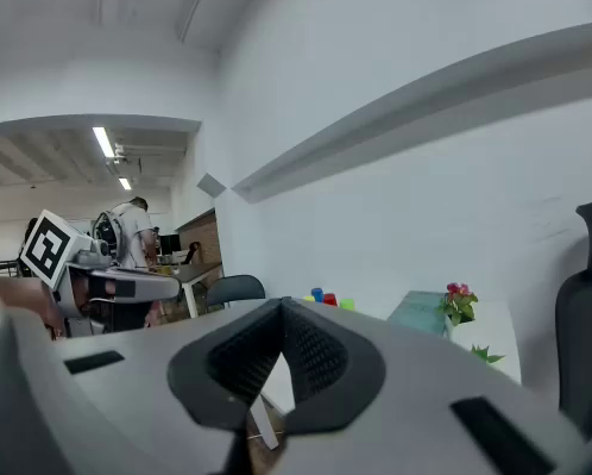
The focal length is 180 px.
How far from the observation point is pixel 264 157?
36.98 inches

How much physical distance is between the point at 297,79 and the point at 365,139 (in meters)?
0.436

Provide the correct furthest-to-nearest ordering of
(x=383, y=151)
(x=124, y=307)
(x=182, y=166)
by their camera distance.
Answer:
(x=182, y=166)
(x=383, y=151)
(x=124, y=307)

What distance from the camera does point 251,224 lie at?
1.466 m

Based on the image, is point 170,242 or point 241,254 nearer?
point 241,254

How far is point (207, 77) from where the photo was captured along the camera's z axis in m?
1.234

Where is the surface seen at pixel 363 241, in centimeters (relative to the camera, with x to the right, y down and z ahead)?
(29.8, 2.0, 78.4)

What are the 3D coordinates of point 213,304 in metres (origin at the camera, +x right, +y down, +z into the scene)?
(-0.593, 0.502, 1.222)

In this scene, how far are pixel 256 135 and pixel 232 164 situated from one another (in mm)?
393

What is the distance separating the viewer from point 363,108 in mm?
509

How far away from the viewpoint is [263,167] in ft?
3.207

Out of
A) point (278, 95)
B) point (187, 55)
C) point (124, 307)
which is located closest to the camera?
point (124, 307)

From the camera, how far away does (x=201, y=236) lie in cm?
310.4

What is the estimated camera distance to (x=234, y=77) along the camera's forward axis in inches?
42.12

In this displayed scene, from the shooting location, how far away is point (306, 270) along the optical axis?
1092 millimetres

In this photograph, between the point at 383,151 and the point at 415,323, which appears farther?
the point at 383,151

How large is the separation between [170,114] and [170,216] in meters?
4.818

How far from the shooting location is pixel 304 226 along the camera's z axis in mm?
1038

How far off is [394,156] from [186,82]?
72.80 inches

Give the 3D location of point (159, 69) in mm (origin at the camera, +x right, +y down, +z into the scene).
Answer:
(-1229, -1487, 932)

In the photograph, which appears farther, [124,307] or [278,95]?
[278,95]

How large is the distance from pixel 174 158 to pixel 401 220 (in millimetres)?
4356

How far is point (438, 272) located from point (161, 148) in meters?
4.042
